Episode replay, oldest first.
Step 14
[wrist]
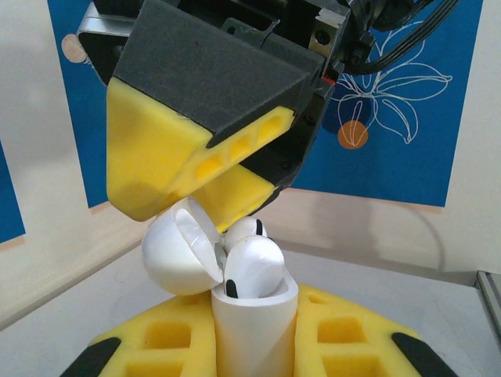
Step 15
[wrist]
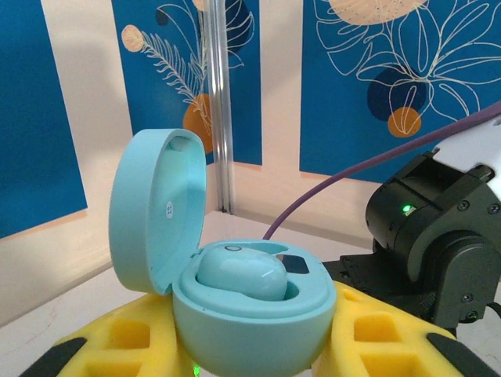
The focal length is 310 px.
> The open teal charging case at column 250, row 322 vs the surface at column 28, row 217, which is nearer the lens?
the open teal charging case at column 250, row 322
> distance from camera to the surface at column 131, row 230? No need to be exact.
about 3 inches
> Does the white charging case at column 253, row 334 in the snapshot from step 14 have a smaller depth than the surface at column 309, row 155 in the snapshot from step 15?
yes
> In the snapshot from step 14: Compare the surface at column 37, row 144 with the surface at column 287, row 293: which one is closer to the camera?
the surface at column 287, row 293
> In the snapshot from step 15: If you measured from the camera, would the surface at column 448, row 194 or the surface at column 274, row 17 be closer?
the surface at column 448, row 194
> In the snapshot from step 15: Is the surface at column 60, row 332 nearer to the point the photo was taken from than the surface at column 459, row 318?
no
